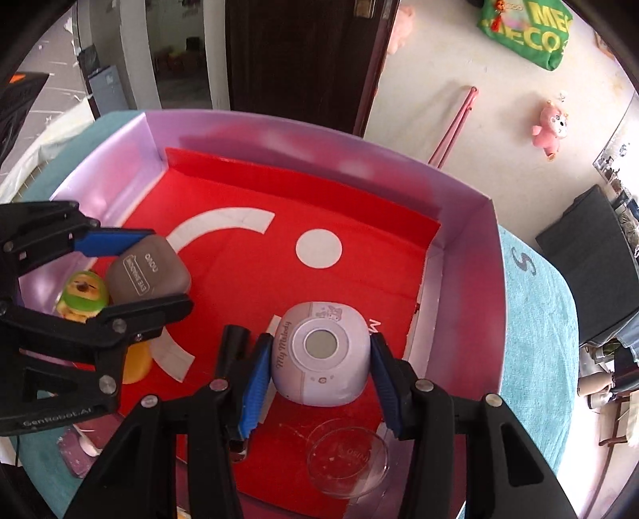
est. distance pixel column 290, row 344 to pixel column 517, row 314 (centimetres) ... 20
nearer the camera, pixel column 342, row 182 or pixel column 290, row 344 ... pixel column 290, row 344
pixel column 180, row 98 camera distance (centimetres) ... 178
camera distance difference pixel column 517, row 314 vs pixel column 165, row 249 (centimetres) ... 4
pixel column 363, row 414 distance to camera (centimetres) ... 12
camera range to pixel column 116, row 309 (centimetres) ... 8
